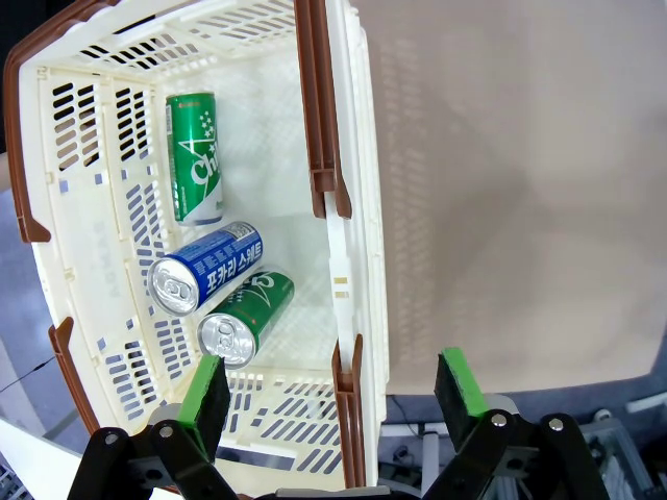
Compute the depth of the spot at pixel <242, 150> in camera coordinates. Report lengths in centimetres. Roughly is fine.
Approximately 38 cm.
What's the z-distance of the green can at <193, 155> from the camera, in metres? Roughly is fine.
Its depth is about 0.34 m.
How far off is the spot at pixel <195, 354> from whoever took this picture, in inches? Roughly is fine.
18 in from the camera.
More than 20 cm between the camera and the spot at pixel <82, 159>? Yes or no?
Yes.
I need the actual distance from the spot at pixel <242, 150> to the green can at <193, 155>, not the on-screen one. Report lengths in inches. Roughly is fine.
Approximately 2 in.
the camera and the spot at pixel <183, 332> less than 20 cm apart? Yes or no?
No.
